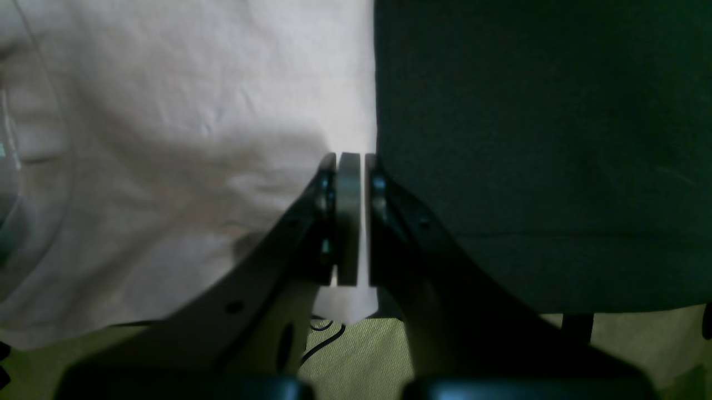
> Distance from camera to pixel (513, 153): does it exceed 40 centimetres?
Nope.
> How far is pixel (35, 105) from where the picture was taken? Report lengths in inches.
Somewhere near 5.7 inches.
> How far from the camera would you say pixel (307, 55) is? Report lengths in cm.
I'd estimate 16.2 centimetres.
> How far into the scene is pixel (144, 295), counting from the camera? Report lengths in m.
Roughly 0.160 metres from the viewpoint.
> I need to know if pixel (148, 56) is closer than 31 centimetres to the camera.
Yep.
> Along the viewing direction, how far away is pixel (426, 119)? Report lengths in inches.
7.2 inches from the camera.
